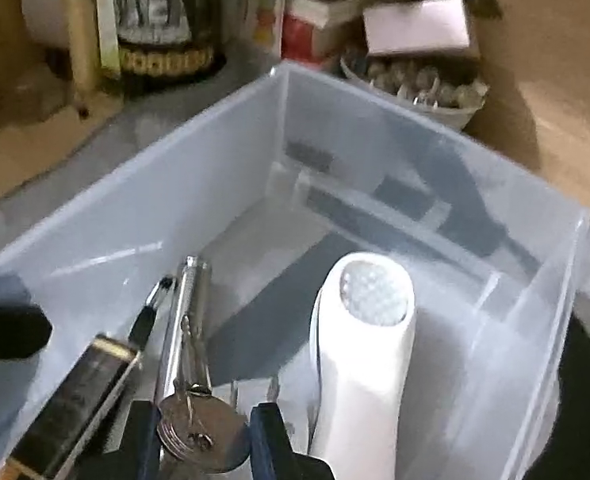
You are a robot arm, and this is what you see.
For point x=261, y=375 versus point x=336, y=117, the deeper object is point x=336, y=117.
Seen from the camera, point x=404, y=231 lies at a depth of 25.5 centimetres.
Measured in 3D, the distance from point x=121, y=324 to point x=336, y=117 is 14.3 centimetres.
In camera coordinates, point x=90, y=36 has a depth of 33.9 centimetres.
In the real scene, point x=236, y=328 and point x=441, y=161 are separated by 12.2 centimetres, point to point.
